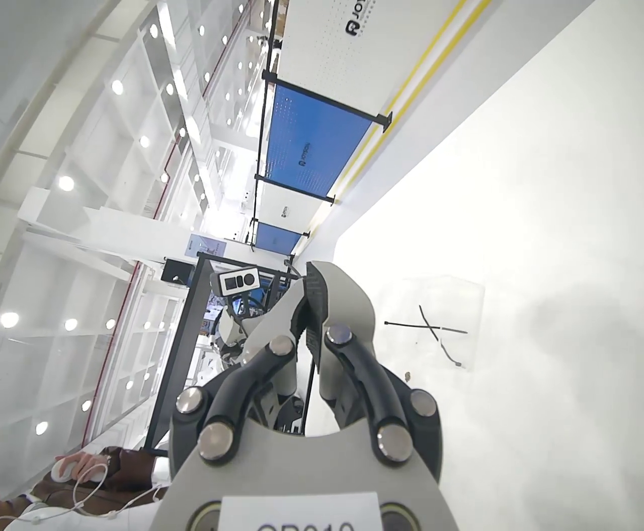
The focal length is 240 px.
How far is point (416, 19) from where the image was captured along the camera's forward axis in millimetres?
980

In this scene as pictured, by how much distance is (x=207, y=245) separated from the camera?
7.218ft

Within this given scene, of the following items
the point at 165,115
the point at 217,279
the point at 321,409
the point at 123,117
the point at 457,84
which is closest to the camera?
the point at 217,279

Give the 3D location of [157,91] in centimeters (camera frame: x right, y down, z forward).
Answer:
(-173.0, -172.1, 256.7)

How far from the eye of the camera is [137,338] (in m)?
3.405

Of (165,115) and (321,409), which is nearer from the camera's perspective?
(321,409)

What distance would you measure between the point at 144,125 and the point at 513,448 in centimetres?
357.3

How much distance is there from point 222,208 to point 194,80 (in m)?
1.566

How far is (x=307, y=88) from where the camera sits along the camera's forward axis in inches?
50.22

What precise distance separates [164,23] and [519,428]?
338.7 centimetres

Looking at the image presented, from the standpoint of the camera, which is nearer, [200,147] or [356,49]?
[356,49]

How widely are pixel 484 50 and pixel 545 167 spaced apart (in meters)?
1.155

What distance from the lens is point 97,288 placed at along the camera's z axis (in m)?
2.622

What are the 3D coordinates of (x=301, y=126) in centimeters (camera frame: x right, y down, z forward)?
(-9.5, -73.8, 145.3)

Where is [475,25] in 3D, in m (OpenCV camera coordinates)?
(0.701, -0.992, 1.000)

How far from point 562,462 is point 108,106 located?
3287 millimetres

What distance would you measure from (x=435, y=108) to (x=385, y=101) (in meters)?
0.277

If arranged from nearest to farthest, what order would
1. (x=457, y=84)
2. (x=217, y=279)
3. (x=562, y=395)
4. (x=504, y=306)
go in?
(x=562, y=395) < (x=504, y=306) < (x=217, y=279) < (x=457, y=84)

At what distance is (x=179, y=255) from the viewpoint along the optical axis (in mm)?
2125

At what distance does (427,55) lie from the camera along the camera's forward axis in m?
1.113

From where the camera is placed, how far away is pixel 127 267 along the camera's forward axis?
9.574 feet

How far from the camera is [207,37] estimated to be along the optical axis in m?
2.622

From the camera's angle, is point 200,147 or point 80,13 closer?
point 80,13
